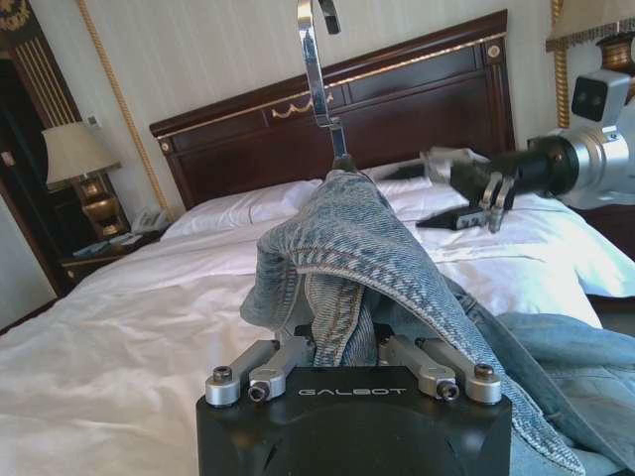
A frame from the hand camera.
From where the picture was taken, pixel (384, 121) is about six feet away.
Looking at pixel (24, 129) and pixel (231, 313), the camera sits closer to pixel (231, 313).
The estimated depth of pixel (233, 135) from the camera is seven feet.
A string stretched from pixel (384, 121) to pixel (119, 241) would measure six feet.
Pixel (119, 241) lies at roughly eight feet from the camera.
